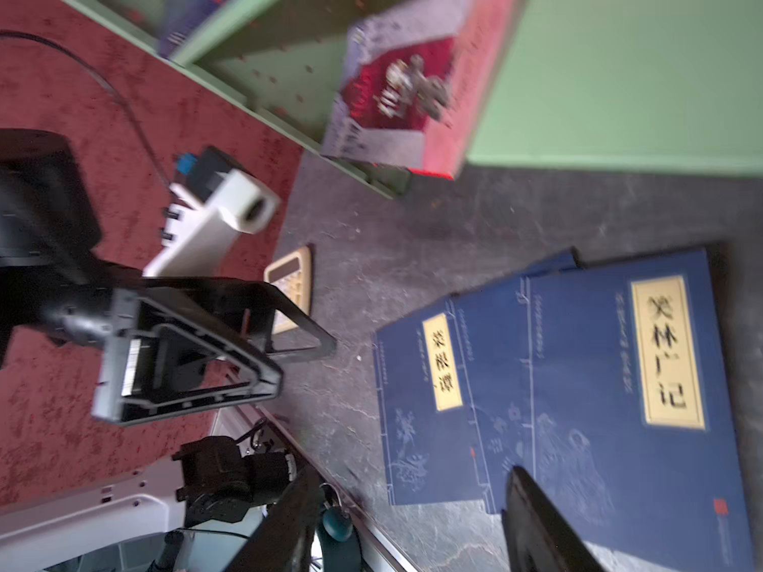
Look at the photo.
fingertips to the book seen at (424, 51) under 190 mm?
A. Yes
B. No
B. No
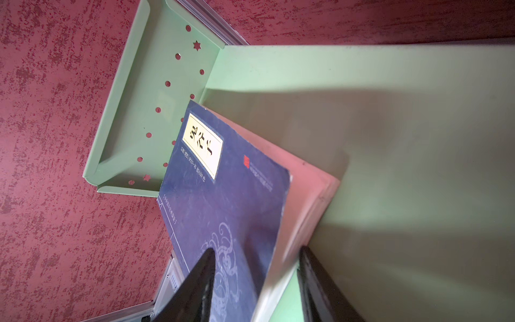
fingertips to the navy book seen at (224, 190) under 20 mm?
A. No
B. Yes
A. No
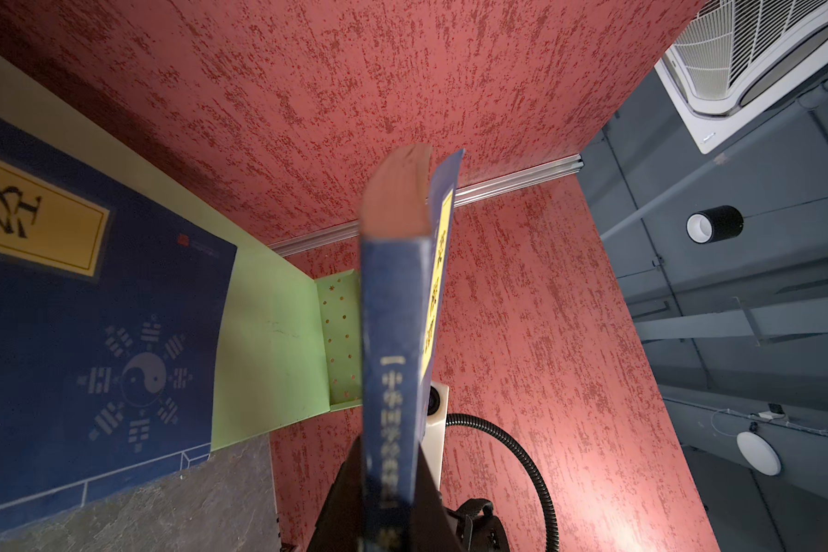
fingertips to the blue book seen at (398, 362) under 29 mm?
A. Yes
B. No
B. No
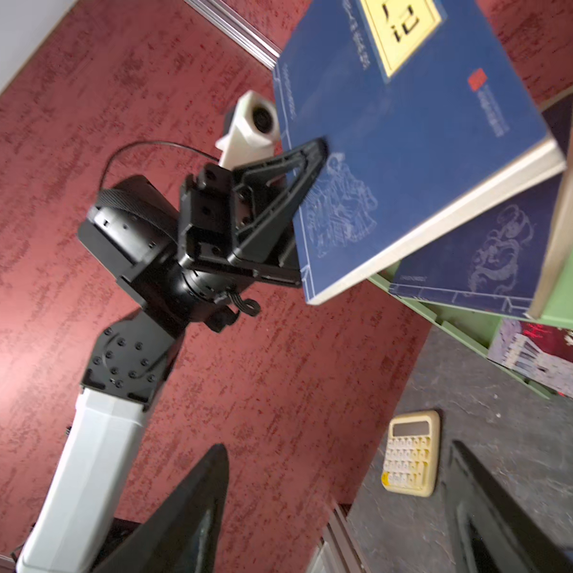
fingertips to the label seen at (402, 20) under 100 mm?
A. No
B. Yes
A. No
